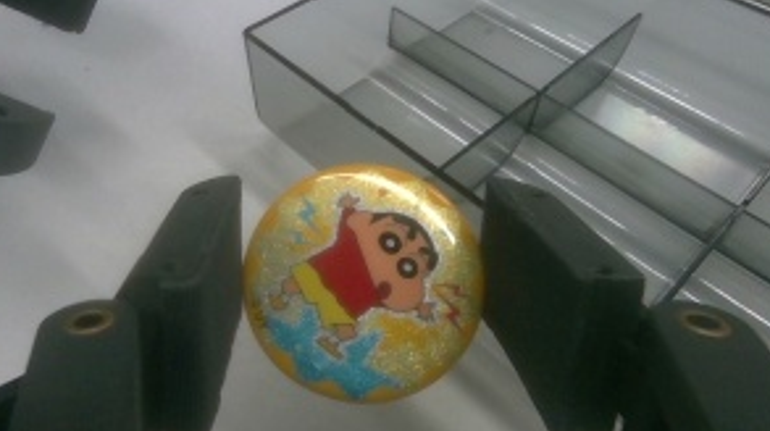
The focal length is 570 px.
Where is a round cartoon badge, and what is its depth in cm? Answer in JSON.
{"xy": [361, 266], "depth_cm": 8.5}
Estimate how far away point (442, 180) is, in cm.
10.4
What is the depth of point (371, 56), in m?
0.206
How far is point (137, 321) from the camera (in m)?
0.066
